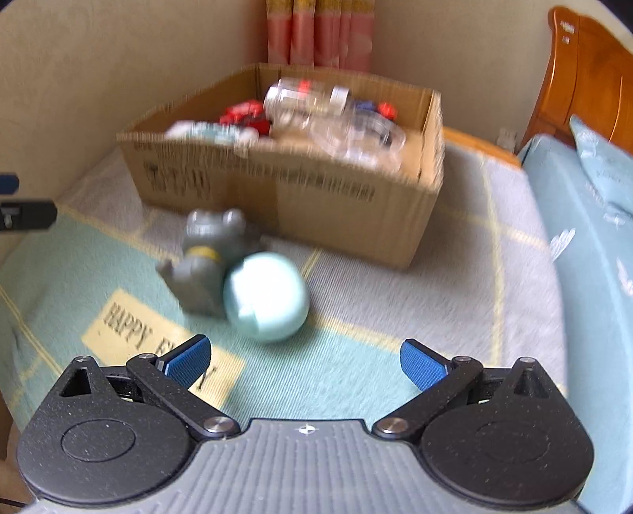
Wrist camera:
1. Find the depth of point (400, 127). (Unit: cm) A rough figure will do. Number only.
34
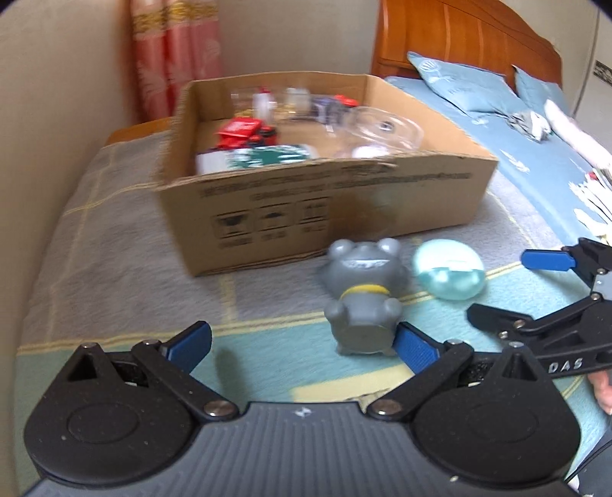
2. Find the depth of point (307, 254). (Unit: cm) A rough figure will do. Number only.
20
